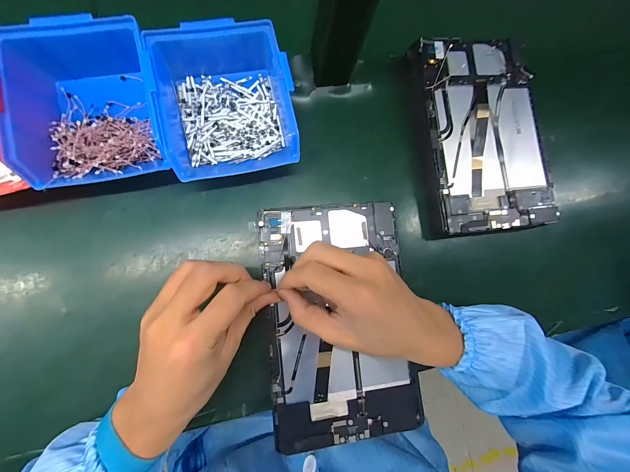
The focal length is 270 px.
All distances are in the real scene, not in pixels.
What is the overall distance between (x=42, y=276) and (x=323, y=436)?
32.7 cm

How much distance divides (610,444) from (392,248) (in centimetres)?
22.8

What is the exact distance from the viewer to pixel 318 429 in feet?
0.879

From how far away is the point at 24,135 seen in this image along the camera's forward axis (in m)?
0.239

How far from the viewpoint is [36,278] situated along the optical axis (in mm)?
274

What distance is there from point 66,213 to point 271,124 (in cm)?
23.5

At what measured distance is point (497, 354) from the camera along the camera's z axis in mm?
227

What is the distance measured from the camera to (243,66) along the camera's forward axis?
313 mm

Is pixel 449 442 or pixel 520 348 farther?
pixel 449 442

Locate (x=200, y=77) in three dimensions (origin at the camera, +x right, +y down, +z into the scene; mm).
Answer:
(-130, -179, 306)

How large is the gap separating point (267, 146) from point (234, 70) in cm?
9.8

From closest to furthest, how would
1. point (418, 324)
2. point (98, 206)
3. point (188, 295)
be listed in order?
point (188, 295), point (418, 324), point (98, 206)

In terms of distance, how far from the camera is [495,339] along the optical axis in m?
0.233

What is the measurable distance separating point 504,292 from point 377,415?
0.764ft

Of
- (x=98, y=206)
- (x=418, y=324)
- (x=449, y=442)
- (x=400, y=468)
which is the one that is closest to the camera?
(x=418, y=324)

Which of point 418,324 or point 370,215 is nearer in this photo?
point 418,324

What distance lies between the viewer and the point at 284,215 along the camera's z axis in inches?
11.24

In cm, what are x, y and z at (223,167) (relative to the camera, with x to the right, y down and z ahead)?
(-10.1, -7.5, 29.6)

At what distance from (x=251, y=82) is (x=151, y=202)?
0.582 feet

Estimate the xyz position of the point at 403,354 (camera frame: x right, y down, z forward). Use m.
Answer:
(0.071, 0.095, 0.217)

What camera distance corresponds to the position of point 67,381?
26.6 cm

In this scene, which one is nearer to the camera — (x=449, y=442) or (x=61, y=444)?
(x=61, y=444)

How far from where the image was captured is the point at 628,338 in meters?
0.509
